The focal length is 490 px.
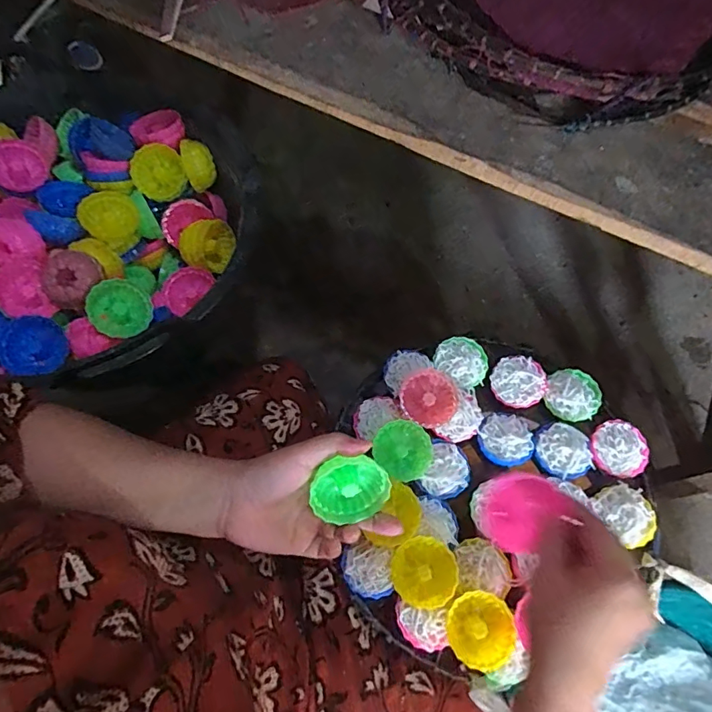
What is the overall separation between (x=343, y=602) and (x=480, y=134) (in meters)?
0.494

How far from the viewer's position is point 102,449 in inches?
14.16

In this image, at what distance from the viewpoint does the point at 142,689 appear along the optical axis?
0.844 ft

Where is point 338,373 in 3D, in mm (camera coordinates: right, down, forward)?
(-30, 32, 865)

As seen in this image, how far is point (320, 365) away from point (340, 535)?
49.8 cm

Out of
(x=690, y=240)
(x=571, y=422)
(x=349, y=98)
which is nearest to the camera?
(x=690, y=240)

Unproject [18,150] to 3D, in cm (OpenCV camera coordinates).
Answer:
(-37.8, -23.0, 54.3)

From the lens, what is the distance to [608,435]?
0.534 metres

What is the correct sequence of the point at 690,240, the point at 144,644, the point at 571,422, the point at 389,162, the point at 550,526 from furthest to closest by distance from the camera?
the point at 389,162, the point at 571,422, the point at 690,240, the point at 550,526, the point at 144,644

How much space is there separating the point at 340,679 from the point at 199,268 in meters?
0.461

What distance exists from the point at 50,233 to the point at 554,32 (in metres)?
0.573

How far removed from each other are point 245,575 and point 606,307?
0.832 metres

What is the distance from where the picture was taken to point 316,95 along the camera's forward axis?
1.616 feet

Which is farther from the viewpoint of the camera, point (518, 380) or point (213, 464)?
point (518, 380)

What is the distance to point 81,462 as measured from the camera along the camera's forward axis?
34.9 cm

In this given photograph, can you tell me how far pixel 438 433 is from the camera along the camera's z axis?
52.7 centimetres

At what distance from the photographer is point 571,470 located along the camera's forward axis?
519mm

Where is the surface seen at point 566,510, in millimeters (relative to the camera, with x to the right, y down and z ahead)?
(152, 112, 351)

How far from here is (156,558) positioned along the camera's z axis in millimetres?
328

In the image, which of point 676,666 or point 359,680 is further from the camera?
point 676,666

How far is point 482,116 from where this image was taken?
0.486m

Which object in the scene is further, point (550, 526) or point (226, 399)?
point (226, 399)

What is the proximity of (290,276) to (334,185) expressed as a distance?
9.73 inches
